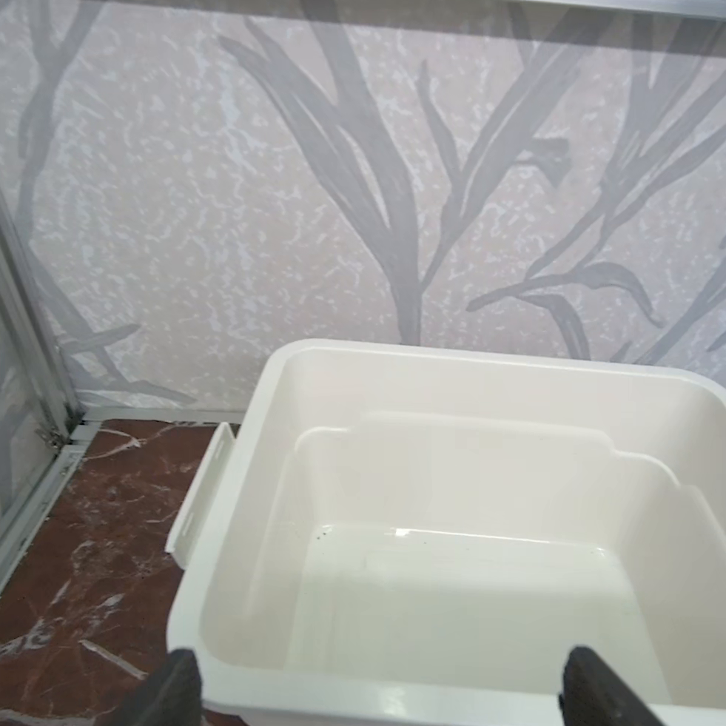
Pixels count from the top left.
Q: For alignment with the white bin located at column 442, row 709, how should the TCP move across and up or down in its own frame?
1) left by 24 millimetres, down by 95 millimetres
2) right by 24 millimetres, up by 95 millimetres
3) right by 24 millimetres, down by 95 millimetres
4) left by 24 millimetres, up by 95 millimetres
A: 3
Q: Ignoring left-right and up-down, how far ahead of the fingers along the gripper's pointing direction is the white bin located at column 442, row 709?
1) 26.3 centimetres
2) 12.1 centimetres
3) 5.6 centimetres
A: 3
